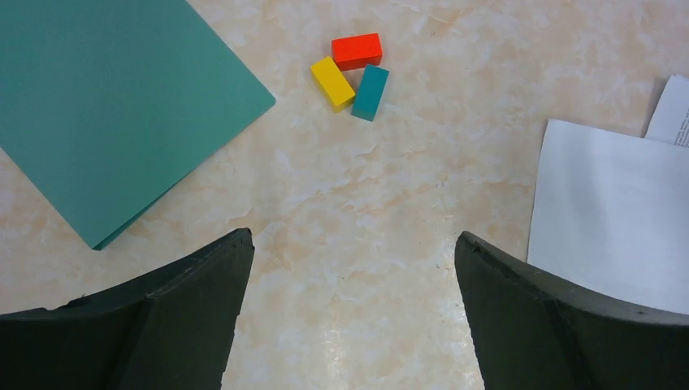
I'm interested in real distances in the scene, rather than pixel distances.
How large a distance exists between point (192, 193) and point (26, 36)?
0.240 m

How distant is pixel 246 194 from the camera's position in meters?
0.370

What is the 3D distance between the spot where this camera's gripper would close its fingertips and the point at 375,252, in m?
0.229

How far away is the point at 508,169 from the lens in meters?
0.390

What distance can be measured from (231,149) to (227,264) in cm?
27.6

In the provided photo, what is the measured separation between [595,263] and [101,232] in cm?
51.9

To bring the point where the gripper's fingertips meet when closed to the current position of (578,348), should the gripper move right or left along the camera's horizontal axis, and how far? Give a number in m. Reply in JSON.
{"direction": "right", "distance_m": 0.044}

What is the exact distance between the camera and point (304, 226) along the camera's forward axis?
371mm

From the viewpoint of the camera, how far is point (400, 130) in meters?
0.387

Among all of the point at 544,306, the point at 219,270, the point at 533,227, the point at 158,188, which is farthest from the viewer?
the point at 533,227

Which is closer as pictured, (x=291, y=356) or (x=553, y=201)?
(x=291, y=356)

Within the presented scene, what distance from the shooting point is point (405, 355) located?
365 mm

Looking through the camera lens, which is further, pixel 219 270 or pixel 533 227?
pixel 533 227

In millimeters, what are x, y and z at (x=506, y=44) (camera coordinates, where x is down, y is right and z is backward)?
(-175, 181, -403)

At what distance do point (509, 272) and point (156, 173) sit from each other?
361mm

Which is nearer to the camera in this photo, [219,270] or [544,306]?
[544,306]

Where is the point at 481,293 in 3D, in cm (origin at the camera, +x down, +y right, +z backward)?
(3.3, 4.4, -11.7)

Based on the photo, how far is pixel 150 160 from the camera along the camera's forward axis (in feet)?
1.187

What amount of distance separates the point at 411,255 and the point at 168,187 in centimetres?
26.3

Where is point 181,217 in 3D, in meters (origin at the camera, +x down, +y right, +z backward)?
(0.023, -0.176, -0.364)

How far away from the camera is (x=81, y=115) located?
363 millimetres

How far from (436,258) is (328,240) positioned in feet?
0.385

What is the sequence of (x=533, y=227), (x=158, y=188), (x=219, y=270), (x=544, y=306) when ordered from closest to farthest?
(x=544, y=306) → (x=219, y=270) → (x=158, y=188) → (x=533, y=227)

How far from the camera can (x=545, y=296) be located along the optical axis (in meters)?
0.081

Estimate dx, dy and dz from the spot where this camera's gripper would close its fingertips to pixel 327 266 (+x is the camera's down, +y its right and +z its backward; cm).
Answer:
(5.6, -2.4, -21.9)

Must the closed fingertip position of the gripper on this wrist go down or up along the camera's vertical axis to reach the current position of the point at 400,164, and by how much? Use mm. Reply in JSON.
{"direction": "up", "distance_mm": 52}

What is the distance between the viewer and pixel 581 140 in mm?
395
